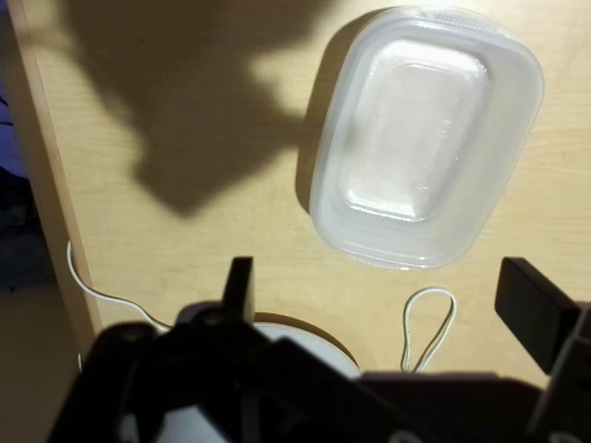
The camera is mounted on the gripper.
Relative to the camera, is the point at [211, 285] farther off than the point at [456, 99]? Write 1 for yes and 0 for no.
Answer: 1
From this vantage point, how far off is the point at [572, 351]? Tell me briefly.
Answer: 9.5cm, roughly.
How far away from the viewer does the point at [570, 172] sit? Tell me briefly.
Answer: 46.3cm.
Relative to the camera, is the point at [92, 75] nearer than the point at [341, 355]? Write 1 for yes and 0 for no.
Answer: 1
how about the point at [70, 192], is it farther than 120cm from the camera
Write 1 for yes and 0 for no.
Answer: 0
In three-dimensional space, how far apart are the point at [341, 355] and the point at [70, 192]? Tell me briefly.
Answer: About 39.2cm apart.
